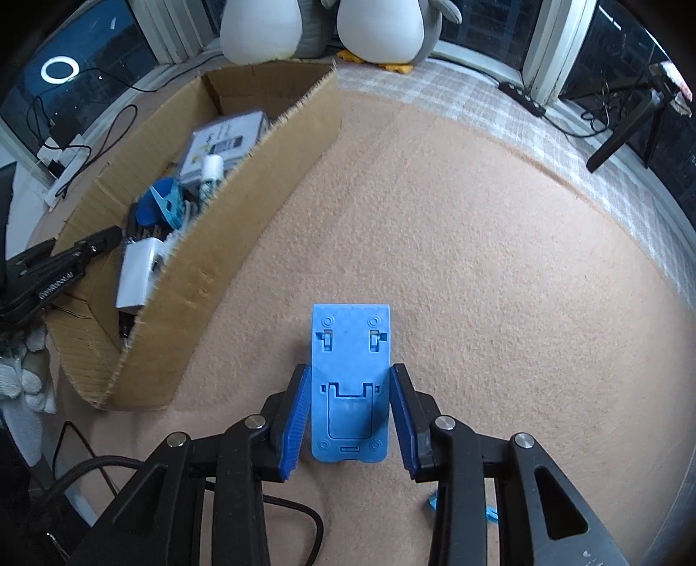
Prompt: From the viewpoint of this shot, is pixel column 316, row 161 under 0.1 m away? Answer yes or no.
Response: No

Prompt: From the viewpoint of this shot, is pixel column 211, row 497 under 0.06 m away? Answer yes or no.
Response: No

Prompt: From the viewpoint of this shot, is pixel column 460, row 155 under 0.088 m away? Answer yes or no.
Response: No

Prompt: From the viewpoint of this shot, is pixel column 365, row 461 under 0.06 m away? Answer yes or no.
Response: No

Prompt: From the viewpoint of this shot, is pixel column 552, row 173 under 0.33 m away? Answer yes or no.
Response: Yes

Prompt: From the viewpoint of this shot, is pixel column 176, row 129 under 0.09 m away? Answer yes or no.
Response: No

